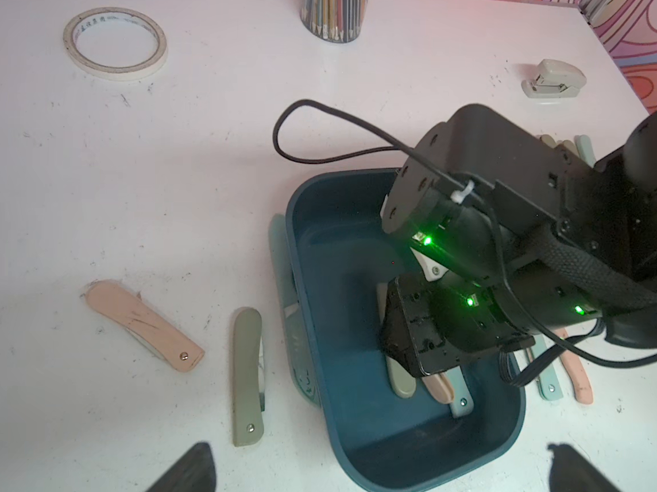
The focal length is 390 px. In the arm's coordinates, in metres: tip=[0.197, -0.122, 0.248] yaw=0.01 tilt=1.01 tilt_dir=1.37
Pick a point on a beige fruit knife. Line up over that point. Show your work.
Beige fruit knife: pixel (109, 299)
Where the gripper would land: (279, 472)
Offset right in the picture ~ -0.145 m
Offset up in the picture ~ 0.112 m
Picture right, in the arm's axes = (cos(yaw), sin(yaw)) = (cos(0.01), sin(0.01)) = (1.000, 0.010)
Picture up, in the arm's axes = (-sin(yaw), cos(yaw)) = (-0.010, 1.000)
Move = offset right * picture right + offset up * picture up = -0.145 * (1.000, 0.010) + 0.112 * (-0.010, 1.000) = (-0.146, 0.111) m
Goal = tip + move = (0.197, -0.122) + (-0.146, 0.111) = (0.051, -0.011) m
Distance to move = sqrt((-0.146)**2 + 0.111**2) = 0.183 m
Lined up before the move (within 0.02 m)? 0.183 >= 0.02, so no
